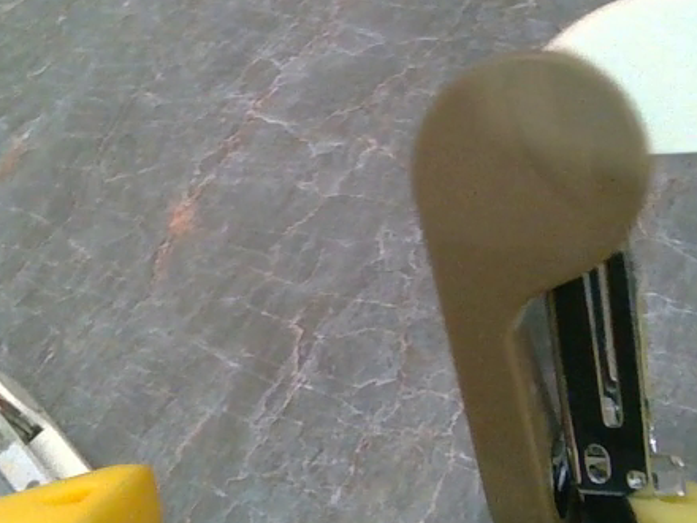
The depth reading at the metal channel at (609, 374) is 8 centimeters.
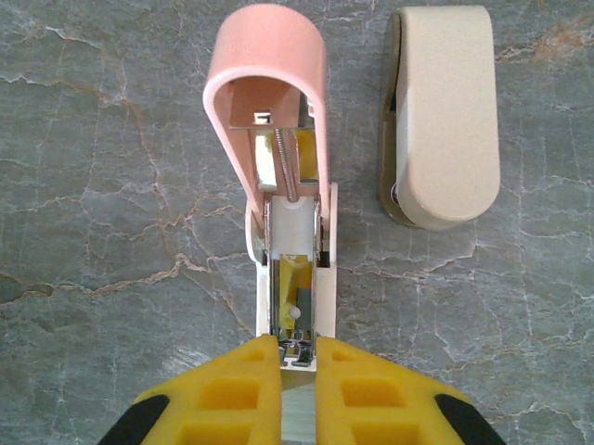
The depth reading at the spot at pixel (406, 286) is 13 centimeters.
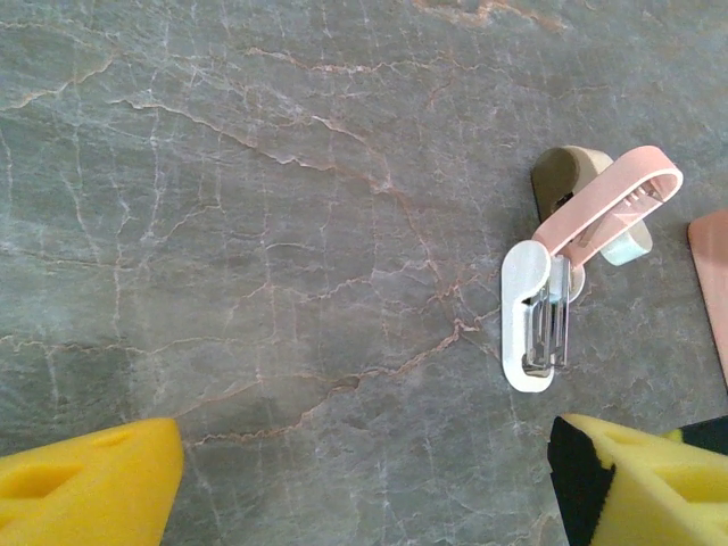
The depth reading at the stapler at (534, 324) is 20 centimeters.
